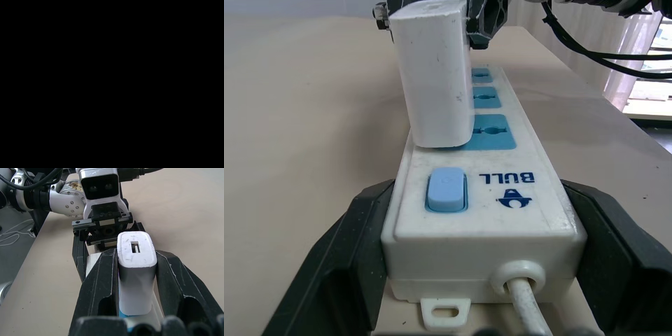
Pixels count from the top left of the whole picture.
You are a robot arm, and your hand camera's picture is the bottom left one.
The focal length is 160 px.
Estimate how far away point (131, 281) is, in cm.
9.2
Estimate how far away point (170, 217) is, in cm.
29.4
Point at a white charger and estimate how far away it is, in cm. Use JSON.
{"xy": [135, 263], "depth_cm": 8.8}
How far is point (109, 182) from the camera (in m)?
0.176
